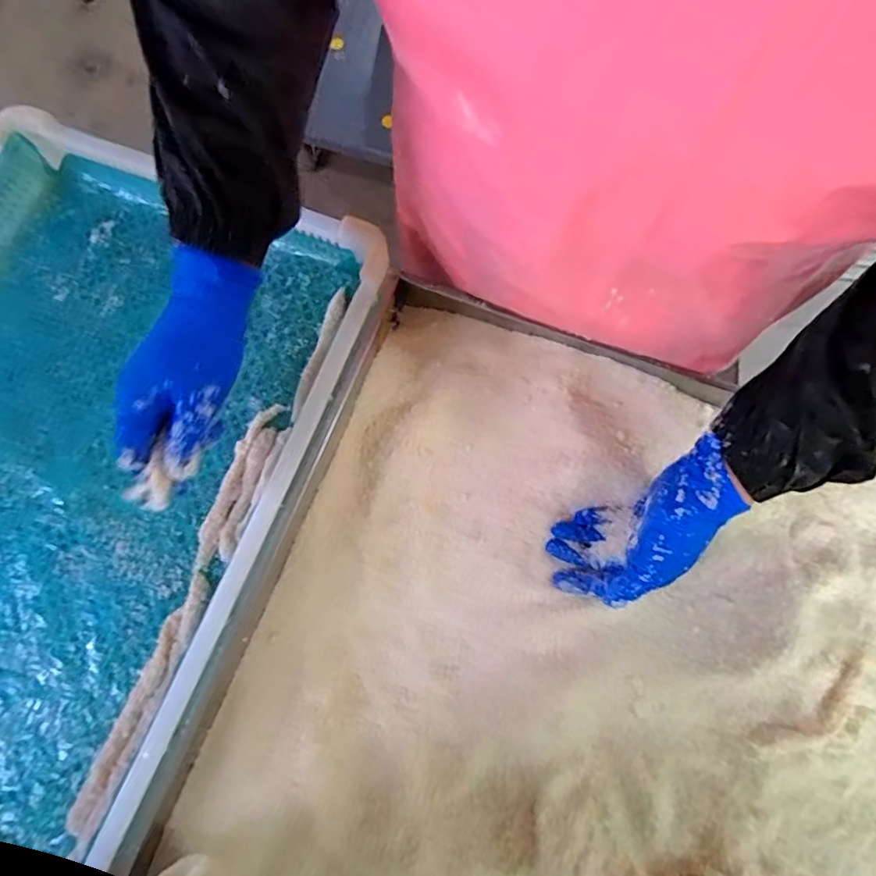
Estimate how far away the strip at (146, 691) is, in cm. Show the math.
Opposite edges: (206, 573), (74, 839)
Actual size ~ 23.5 cm
Size in pixels = sqrt((206 - 74)**2 + (839 - 573)**2) = 297 px
Focal length ~ 540 px
Depth = focal length * actual size / size in pixels = 540 * 23.5 / 297 = 42.7 cm
